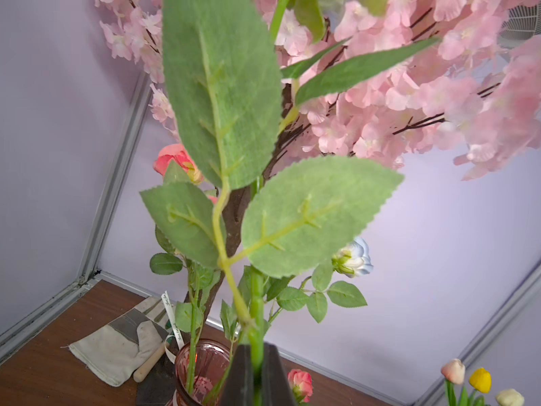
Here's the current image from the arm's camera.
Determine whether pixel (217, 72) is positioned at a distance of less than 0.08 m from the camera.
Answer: yes
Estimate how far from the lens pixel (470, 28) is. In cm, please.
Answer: 22.5
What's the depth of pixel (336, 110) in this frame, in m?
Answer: 0.270
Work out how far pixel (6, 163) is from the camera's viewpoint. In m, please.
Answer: 0.293
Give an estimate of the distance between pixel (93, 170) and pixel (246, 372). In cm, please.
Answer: 57.2
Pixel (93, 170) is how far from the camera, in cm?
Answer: 47.9
